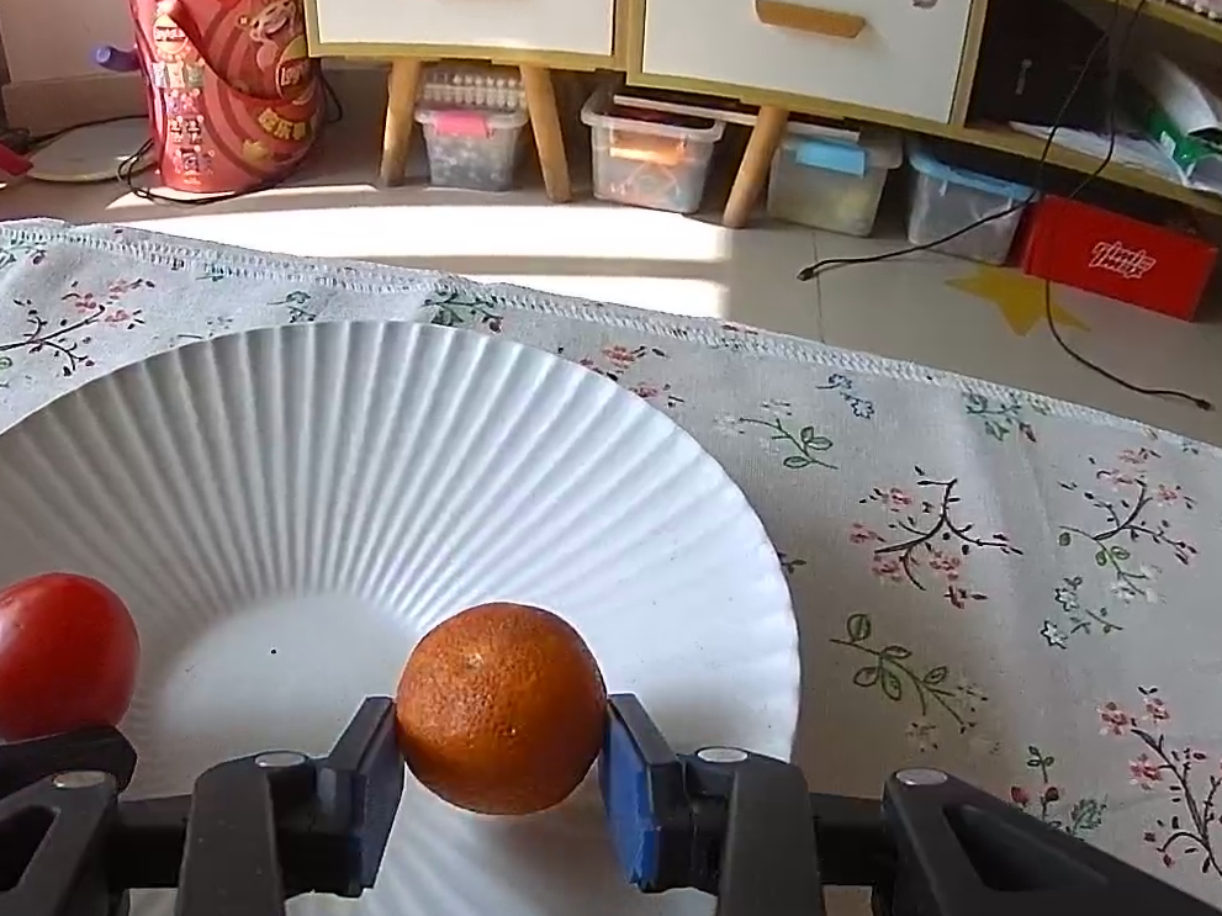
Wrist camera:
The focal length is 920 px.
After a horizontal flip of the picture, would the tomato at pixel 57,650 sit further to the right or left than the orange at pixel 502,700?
right
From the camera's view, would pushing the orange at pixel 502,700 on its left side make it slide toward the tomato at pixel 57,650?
no
